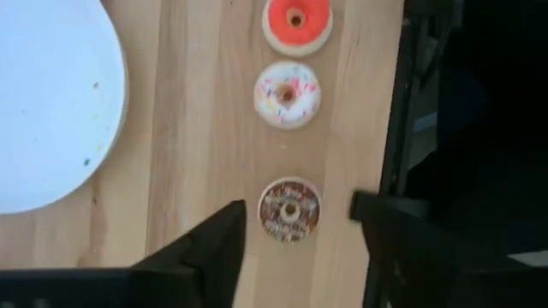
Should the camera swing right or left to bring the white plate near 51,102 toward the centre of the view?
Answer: left
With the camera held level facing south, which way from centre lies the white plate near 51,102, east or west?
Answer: east
